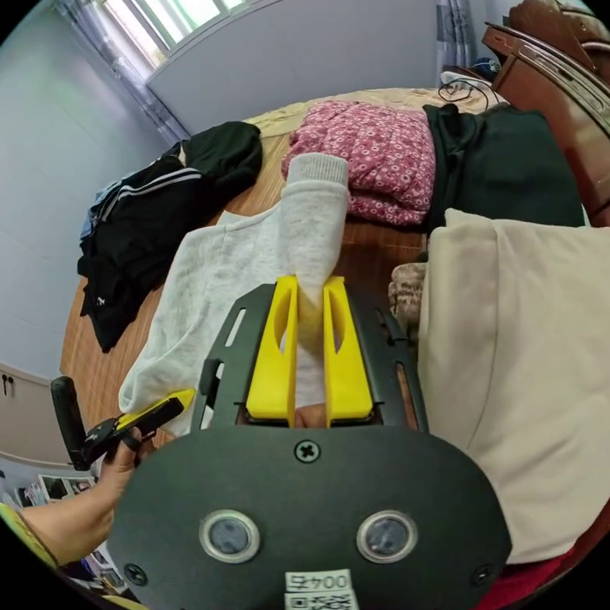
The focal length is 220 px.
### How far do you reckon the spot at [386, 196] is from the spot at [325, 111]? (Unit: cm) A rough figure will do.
24 centimetres

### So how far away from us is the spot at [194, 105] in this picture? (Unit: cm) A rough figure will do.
137 centimetres

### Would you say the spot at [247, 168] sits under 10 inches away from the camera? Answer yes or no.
no

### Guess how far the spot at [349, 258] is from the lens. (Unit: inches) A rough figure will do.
18 inches

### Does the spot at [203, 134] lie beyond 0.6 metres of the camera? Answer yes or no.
yes

